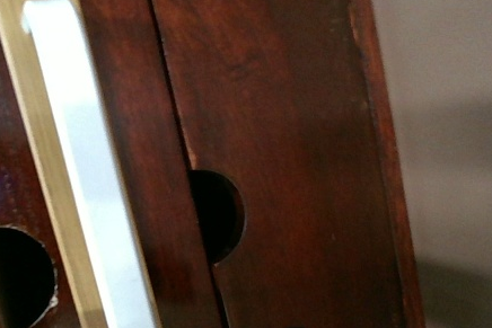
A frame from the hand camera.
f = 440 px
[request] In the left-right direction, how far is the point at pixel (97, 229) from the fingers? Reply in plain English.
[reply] With respect to the gripper tips, the lateral displacement of the point at pixel (97, 229) is 1.9 cm left.
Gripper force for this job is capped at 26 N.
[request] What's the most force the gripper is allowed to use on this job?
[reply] 26 N
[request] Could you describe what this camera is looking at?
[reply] It's a tilted, slightly blurry close-up of dark reddish-brown wooden furniture with dark rounded cutouts in it. A long pale strip with a tan, wood-coloured edge runs down the left side. A plain greyish wall fills the right side.
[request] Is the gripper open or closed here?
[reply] Can't tell; no gripper clearly visible.
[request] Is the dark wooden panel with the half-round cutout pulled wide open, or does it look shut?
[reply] It looks shut or very nearly so, with just a narrow dark gap along its edge.
